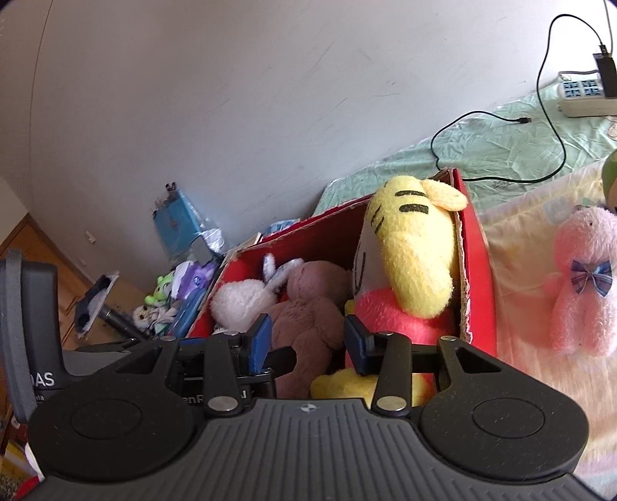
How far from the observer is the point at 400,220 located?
15.4 cm

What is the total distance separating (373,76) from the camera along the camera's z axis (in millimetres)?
504

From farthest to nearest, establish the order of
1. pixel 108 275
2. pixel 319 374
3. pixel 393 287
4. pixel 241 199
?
pixel 108 275, pixel 241 199, pixel 319 374, pixel 393 287

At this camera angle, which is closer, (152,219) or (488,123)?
(488,123)

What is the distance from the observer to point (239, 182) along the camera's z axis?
806 millimetres

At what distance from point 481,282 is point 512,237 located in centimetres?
14.7

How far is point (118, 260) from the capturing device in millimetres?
1446

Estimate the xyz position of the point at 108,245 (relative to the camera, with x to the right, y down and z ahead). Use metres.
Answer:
(-1.164, -0.030, 1.364)

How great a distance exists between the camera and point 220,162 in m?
0.768

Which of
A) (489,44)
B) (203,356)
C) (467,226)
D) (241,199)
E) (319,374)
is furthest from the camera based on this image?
(241,199)

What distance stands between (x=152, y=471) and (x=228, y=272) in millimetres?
342

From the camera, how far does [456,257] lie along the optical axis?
148mm

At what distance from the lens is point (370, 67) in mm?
493

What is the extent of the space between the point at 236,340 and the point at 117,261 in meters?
1.794

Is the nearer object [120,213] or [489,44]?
[489,44]

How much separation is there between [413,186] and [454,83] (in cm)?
47.6

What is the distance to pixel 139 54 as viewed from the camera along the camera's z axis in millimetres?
559

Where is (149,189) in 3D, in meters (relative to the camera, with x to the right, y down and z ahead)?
(-0.598, -0.226, 0.937)

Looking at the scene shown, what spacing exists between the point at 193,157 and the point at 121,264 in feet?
3.711

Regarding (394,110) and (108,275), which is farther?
(108,275)

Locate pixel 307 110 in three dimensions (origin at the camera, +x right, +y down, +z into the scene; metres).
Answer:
(-0.007, -0.318, 0.602)

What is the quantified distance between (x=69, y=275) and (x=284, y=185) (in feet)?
7.557

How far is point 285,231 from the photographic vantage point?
0.332m
